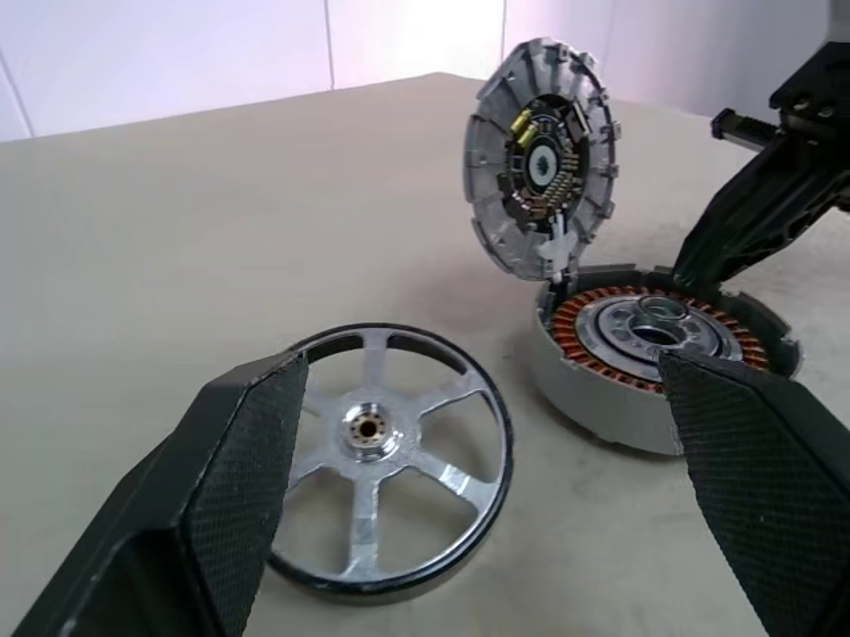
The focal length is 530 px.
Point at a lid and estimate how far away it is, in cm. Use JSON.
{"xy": [541, 132], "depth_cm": 19.7}
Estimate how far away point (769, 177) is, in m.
0.197
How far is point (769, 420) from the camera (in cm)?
7.1
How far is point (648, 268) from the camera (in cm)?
22.7
